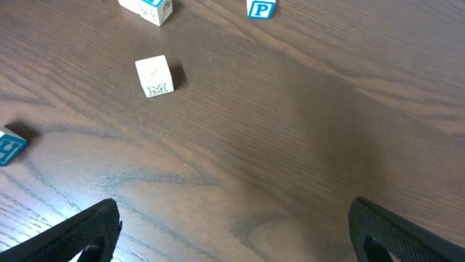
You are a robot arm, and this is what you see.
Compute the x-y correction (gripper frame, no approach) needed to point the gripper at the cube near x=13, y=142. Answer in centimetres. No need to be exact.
Left: 20 cm, down: 3 cm
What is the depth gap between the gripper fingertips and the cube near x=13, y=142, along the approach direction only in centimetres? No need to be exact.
12 cm
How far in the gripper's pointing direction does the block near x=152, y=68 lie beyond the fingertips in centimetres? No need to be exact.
17 cm
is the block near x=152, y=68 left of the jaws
Yes
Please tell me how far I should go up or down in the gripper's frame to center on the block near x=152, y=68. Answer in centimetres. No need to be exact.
Up: 3 cm
